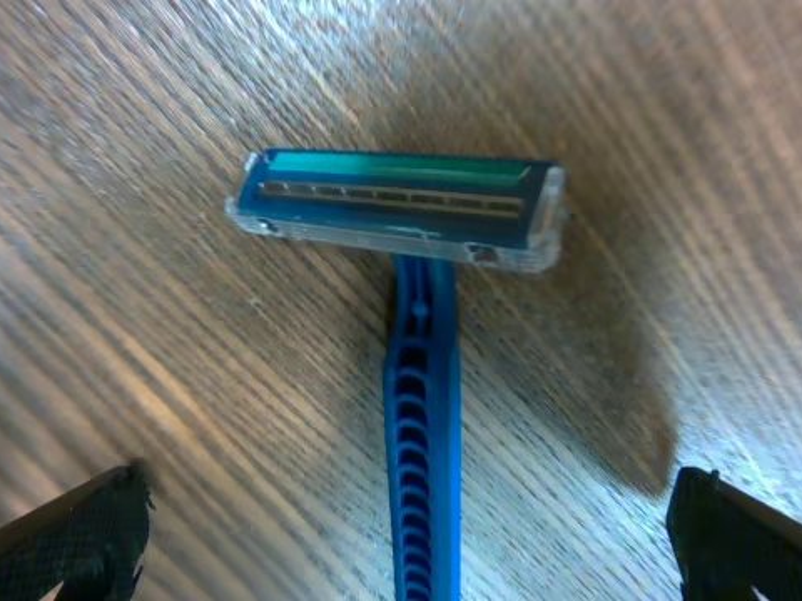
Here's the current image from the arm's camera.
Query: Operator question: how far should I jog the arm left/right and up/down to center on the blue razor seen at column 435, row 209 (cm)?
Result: Shift 0.4 centimeters right and 5.4 centimeters up.
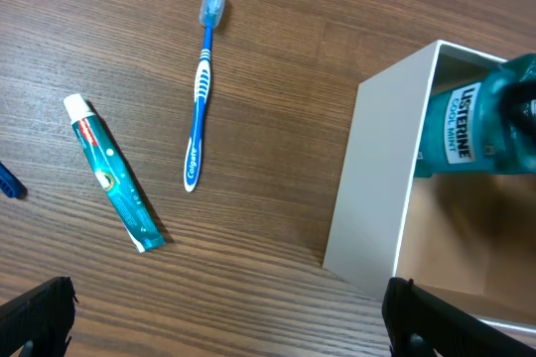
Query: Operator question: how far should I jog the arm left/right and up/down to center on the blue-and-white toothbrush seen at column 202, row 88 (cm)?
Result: Shift 2.4 centimeters left and 1.9 centimeters up.
